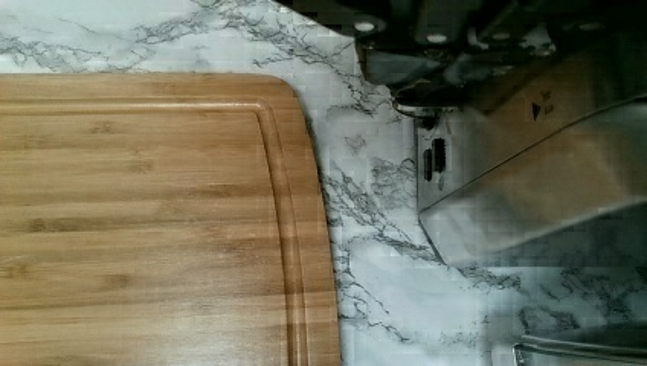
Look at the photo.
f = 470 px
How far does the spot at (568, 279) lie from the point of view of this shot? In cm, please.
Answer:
27.4 cm
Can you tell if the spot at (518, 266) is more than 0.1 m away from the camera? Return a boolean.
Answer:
True
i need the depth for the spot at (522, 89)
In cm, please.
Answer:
14.8 cm
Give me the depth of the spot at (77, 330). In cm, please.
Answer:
22.5 cm
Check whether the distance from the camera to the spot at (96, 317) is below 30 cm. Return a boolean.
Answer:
True
